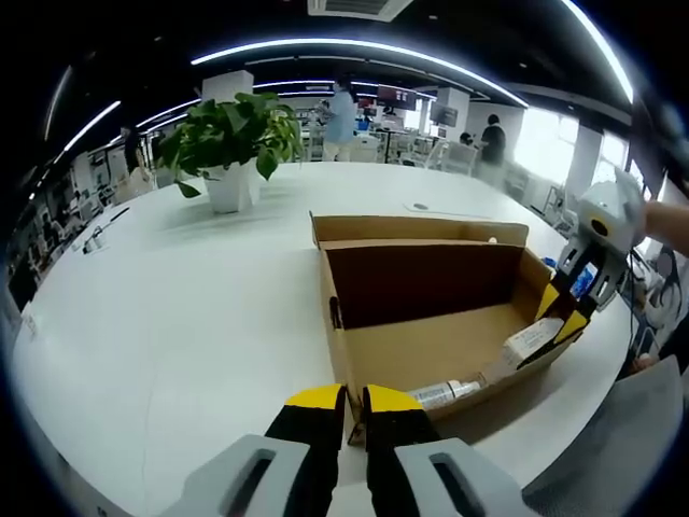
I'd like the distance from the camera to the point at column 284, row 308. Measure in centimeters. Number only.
26.9
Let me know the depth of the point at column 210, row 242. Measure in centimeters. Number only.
37.5
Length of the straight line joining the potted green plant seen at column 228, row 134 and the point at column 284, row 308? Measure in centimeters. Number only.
35.8
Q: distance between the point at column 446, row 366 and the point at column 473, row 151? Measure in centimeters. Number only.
334.4
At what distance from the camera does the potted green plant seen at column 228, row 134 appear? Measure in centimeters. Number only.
32.0
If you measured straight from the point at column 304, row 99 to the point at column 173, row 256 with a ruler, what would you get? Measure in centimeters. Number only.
655.5
